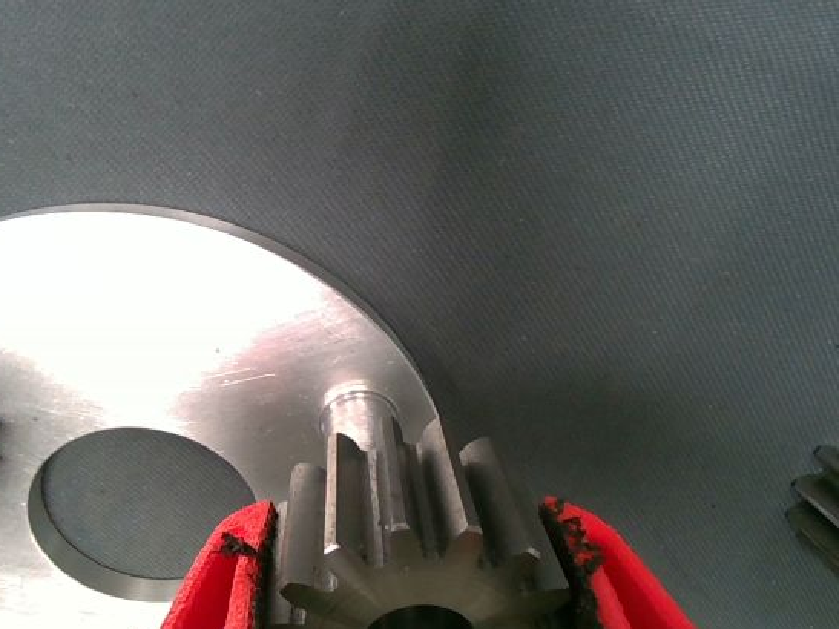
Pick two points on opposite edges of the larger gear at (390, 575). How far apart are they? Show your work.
True span: about 3.7 cm
Edge pixels: (278, 564), (568, 594)
Span in pixels = sqrt((568 - 278)^2 + (594 - 564)^2) = 292 px
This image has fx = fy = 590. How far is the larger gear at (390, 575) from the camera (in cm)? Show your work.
Distance from the camera = focal length * true span / span in pixels = 590 * 3.7 / 292 = 7.5 cm
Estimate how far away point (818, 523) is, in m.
0.15
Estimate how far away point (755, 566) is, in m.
0.16
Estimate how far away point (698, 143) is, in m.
0.11
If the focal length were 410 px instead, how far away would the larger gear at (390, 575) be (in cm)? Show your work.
Distance from the camera = focal length * true span / span in pixels = 410 * 3.7 / 292 = 5.2 cm
